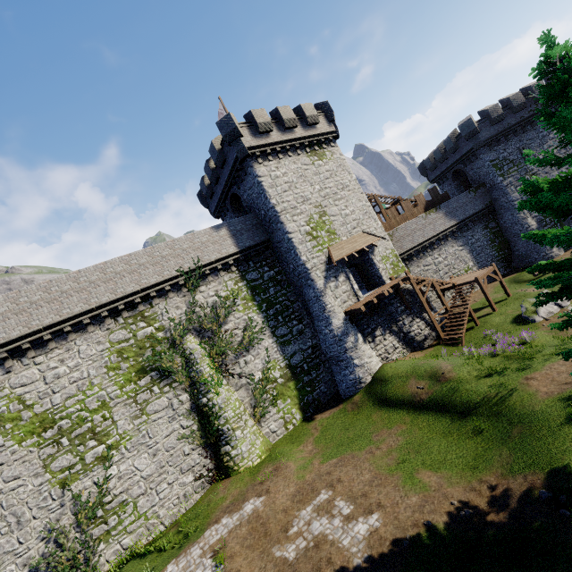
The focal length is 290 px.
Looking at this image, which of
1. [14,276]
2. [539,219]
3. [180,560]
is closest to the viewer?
[180,560]

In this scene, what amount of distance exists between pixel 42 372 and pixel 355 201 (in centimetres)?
2535

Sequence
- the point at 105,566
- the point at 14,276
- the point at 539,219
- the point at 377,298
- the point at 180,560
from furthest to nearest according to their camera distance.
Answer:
the point at 14,276, the point at 539,219, the point at 377,298, the point at 105,566, the point at 180,560

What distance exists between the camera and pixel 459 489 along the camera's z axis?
10656mm

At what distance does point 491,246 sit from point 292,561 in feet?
113

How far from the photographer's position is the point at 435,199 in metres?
31.6

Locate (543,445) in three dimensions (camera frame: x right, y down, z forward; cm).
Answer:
(891, 551, 988)

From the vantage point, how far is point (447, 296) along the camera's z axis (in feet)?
98.2

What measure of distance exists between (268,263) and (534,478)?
19.2m

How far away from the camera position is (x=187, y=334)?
19766 millimetres

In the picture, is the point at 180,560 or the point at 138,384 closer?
the point at 180,560

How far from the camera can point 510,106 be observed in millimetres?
29984

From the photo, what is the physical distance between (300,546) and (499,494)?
7625 mm

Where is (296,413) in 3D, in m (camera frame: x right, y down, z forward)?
(0.77, 9.60, 21.56)

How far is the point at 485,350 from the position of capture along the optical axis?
665 inches

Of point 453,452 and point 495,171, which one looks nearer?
point 453,452

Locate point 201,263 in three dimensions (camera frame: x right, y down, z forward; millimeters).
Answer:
(-6114, -1650, 20703)

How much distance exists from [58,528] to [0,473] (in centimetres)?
409

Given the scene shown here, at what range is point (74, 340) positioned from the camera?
17.1 metres

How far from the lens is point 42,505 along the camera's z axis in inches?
581

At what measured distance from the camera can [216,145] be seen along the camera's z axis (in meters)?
23.2

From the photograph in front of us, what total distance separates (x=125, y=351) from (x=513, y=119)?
4216 cm

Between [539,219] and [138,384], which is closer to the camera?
[138,384]
